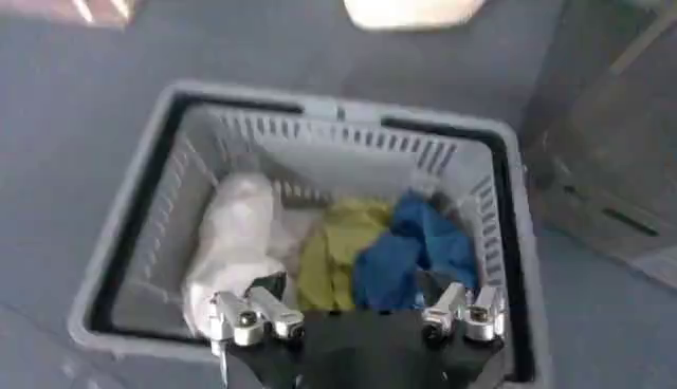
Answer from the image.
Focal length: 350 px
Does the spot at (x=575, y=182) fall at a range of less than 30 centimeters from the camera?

No

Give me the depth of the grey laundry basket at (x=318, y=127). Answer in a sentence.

The grey laundry basket at (x=318, y=127) has a depth from the camera of 41.8 centimeters.

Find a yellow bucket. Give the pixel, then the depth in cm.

No yellow bucket in view, so I can't say.

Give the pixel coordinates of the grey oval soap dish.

I'd need a view that shows the grey oval soap dish, and this one doesn't.

